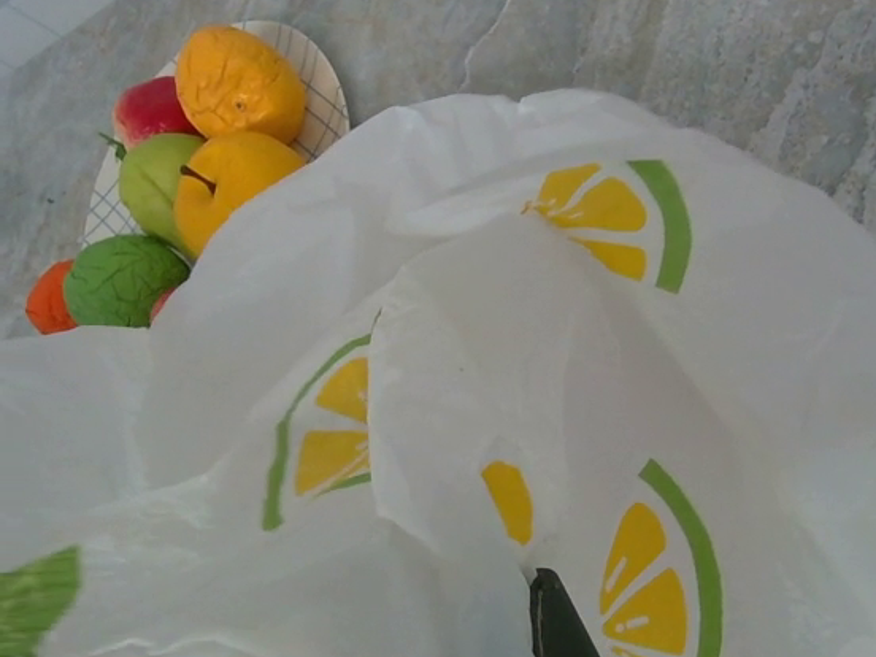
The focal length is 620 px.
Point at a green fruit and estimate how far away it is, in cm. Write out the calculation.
Pixel: (149, 169)
Edges: (146, 230), (166, 134)
Size in pixels = √((166 - 146)² + (230 - 134)²) = 98 px
True size ≈ 5.7 cm
Distance = focal length · true size / size in pixels = 620 · 5.7 / 98 = 36.1 cm
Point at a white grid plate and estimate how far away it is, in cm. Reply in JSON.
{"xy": [326, 122], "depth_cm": 37.6}
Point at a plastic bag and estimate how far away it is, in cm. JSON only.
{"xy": [787, 438], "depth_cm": 19.0}
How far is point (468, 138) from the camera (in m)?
0.226
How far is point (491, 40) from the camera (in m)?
0.342
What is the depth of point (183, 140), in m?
0.357
